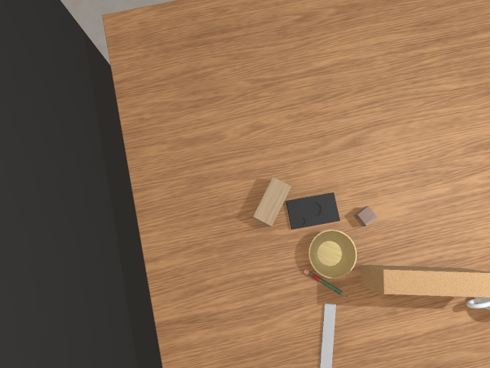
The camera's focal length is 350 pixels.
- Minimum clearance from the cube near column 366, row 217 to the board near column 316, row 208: 0.04 m
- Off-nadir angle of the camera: 9 degrees
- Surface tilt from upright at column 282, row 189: 90 degrees
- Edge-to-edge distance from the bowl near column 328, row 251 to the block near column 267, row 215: 0.10 m
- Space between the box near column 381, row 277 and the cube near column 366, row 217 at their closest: 0.09 m
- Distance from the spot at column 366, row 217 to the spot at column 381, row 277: 0.16 m
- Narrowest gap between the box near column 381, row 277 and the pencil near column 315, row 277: 0.04 m
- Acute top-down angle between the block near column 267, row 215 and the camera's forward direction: 27 degrees
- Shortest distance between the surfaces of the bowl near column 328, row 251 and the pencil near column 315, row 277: 0.02 m
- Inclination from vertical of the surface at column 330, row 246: 90 degrees
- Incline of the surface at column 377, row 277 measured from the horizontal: 90 degrees
